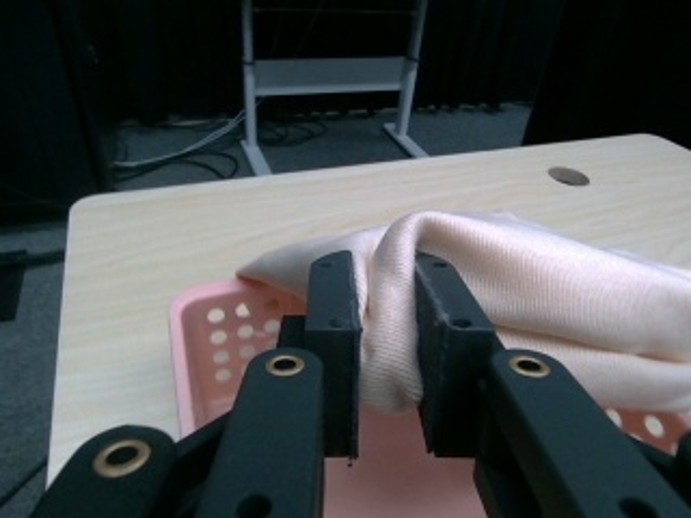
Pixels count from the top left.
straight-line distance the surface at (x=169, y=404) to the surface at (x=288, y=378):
0.25 meters
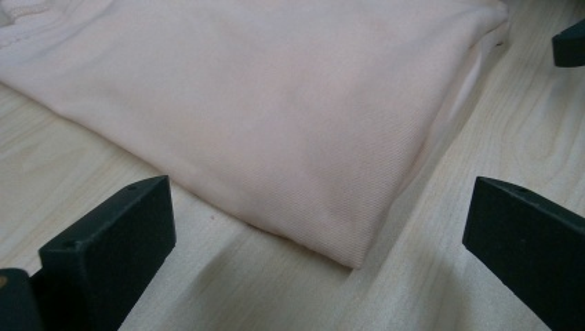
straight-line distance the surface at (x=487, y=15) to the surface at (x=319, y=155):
0.11 meters
